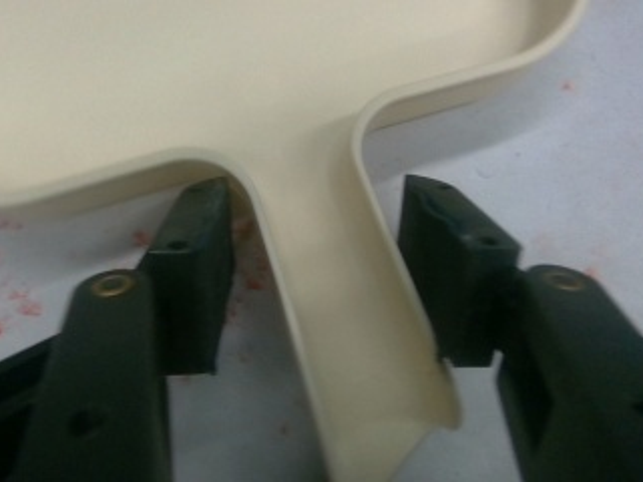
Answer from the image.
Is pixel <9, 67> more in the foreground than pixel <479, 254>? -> nope
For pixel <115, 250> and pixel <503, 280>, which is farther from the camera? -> pixel <115, 250>
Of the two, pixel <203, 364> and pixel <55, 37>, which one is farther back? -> pixel <55, 37>
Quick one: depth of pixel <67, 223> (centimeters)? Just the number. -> 10.4
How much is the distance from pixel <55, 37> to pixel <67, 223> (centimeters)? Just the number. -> 5.5
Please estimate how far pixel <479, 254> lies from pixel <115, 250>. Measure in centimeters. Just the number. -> 8.2
